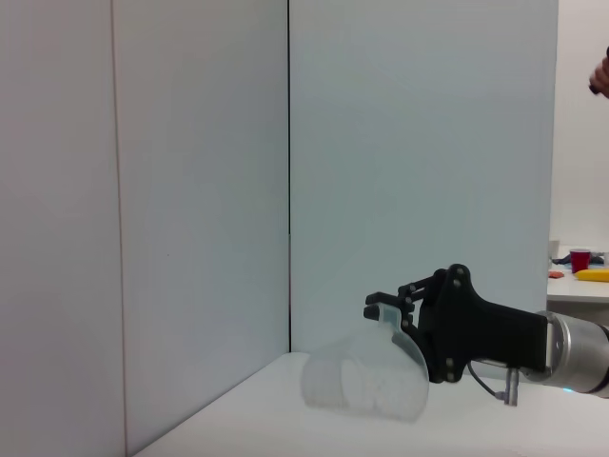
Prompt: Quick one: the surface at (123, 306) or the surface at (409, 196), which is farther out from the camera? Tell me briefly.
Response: Looks like the surface at (409, 196).

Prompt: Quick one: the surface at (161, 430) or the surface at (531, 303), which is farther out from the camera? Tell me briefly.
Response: Looks like the surface at (531, 303).

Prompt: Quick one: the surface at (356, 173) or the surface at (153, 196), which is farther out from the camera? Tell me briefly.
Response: Looks like the surface at (356, 173).

